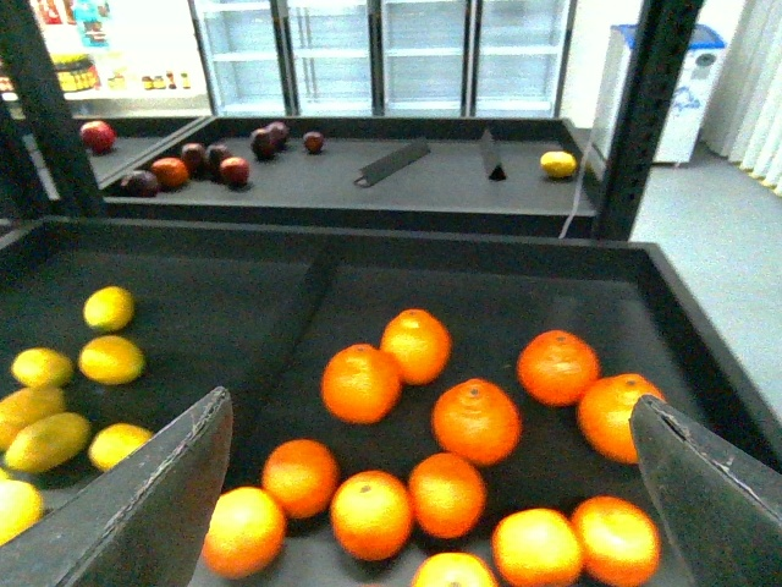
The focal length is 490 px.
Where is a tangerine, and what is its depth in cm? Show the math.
Pixel: (478, 418)
Edges: (436, 401), (518, 440)
Apparent size = sqrt((518 - 436)^2 + (440 - 401)^2) = 91 px
Physical size: about 10.0 cm
Depth = focal length * physical size / apparent size = 490 * 10.0 / 91 = 53.8 cm
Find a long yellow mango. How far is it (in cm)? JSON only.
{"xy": [45, 442], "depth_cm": 54.2}
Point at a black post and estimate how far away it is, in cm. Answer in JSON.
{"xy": [629, 110], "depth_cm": 76.1}
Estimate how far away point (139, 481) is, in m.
0.071
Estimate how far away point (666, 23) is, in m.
0.679
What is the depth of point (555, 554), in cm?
40.6
